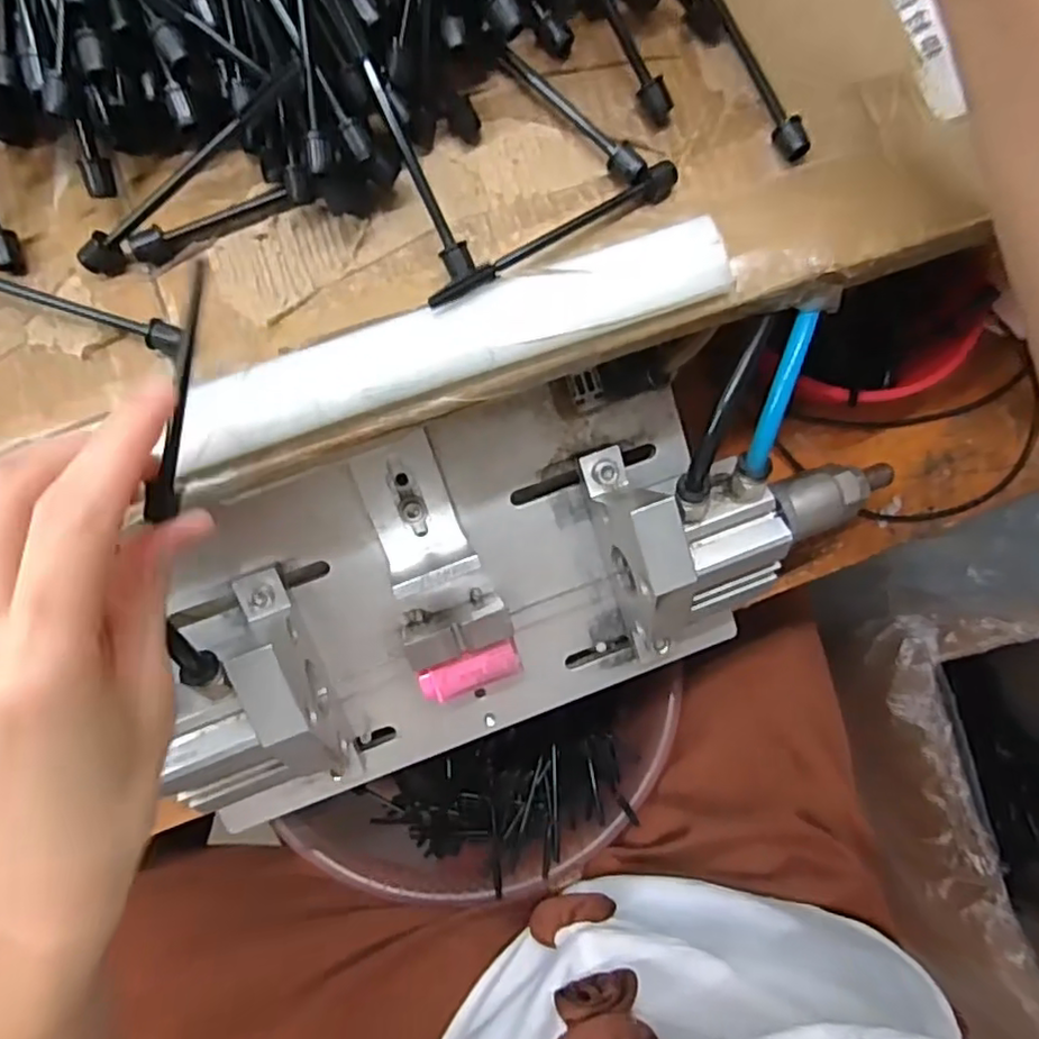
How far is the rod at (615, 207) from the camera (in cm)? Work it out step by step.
Edge pixels: (430, 297), (678, 172)
True size ≈ 9.6 cm
Apparent size = √((678 − 430)² + (297 − 172)²) = 278 px
Focal length ≈ 700 px
Depth = focal length × true size / apparent size = 700 × 9.6 / 278 = 24.2 cm
